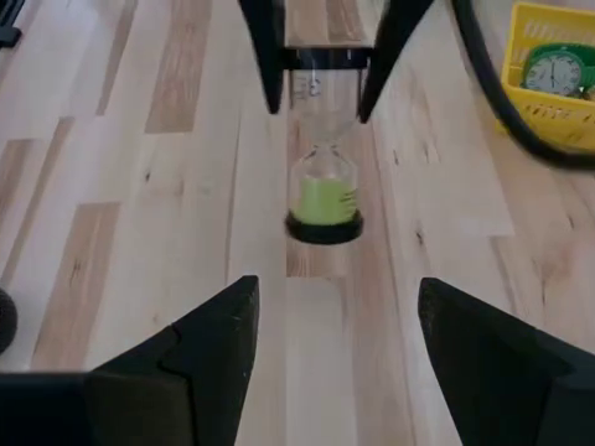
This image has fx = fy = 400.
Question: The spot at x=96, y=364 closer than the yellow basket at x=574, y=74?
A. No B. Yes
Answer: B

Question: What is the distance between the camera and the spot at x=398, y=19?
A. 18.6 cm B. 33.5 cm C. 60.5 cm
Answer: A

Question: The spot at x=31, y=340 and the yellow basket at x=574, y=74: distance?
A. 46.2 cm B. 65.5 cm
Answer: A

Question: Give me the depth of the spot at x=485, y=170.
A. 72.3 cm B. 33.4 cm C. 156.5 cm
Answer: B

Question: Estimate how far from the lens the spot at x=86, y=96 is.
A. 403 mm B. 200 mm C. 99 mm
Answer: A

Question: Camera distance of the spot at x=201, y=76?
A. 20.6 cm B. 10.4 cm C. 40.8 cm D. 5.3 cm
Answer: C

